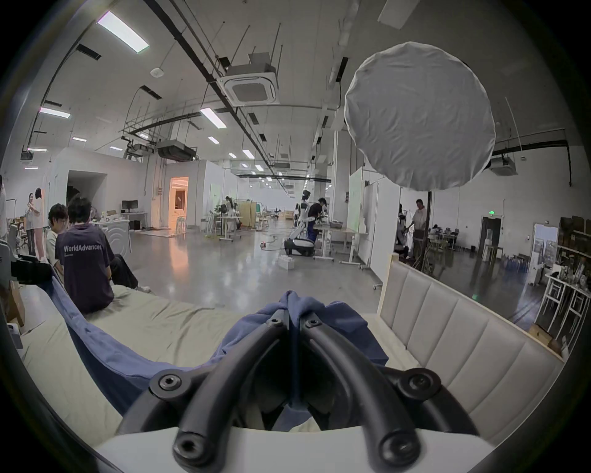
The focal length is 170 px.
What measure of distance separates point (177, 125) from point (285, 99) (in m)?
4.236

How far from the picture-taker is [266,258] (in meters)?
3.753

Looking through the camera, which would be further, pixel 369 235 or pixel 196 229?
pixel 196 229

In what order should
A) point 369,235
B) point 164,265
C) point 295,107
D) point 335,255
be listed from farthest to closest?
point 295,107 → point 335,255 → point 369,235 → point 164,265

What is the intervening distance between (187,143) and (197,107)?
86.27 inches

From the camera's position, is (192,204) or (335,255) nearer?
(335,255)

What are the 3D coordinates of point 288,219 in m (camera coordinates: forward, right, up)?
(6.508, -0.254, 0.641)

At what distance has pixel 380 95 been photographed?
0.603 meters

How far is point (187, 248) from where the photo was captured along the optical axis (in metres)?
3.982

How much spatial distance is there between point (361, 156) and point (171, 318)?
6353 millimetres

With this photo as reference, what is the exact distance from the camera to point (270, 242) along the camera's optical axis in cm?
524.0

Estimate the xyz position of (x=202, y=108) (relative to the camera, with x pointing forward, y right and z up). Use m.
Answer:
(2.960, -2.174, 2.980)

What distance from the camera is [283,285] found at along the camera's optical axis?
2491 mm

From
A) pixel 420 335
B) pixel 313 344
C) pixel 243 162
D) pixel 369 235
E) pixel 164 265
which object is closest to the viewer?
pixel 313 344

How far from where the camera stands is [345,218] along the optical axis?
17.641 ft

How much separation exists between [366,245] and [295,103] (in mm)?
5019

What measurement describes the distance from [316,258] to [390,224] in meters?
1.925

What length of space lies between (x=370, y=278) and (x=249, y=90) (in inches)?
159.25

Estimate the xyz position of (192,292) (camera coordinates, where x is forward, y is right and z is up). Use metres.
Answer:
(1.962, -1.349, -0.722)

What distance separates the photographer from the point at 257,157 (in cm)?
674.1

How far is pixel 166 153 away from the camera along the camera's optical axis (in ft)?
16.164

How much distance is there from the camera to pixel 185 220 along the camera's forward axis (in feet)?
19.055

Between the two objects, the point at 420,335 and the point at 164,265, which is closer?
the point at 420,335
